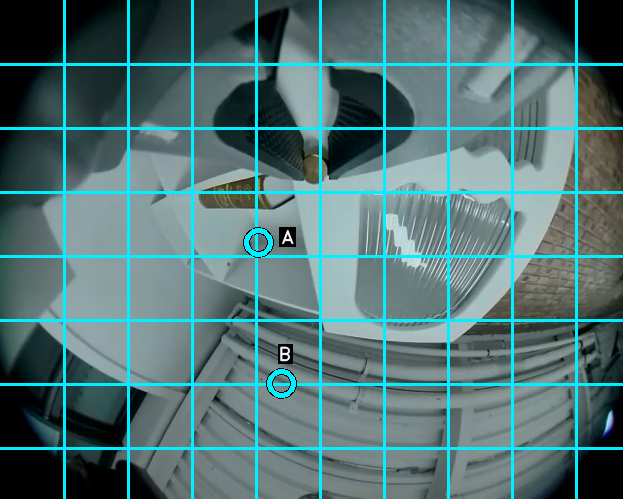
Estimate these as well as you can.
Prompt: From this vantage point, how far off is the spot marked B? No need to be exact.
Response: Approximately 94cm.

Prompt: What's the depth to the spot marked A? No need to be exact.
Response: Approximately 61cm.

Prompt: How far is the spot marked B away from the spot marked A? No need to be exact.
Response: Approximately 115cm.

